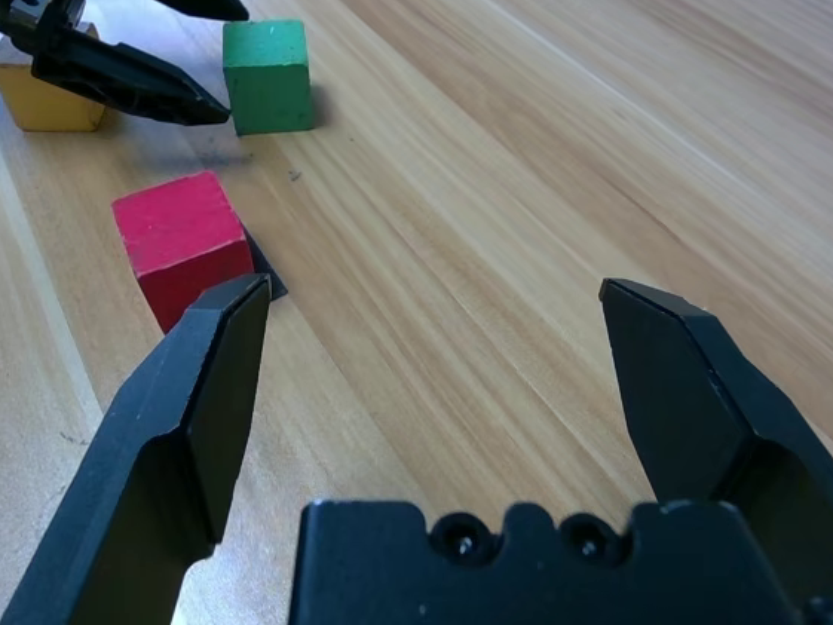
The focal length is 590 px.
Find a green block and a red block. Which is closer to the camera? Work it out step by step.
Green block: at (265, 52), depth ≈ 27.9 cm
Red block: at (181, 230), depth ≈ 21.1 cm
Compare the depths: 21.1 < 27.9
Closer to the camera: red block
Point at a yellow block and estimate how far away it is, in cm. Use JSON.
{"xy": [40, 106], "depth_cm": 28.5}
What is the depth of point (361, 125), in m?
0.31
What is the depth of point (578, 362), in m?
0.22
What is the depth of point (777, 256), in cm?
25.7
